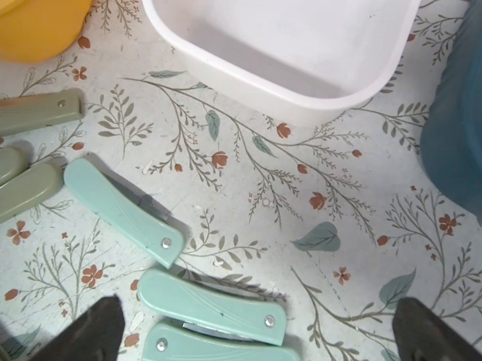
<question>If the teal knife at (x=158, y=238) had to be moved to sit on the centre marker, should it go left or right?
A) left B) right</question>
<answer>B</answer>
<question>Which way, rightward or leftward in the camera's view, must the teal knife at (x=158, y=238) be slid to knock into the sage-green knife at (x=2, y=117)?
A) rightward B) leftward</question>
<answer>B</answer>
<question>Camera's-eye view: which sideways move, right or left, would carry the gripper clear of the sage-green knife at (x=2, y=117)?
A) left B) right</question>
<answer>B</answer>
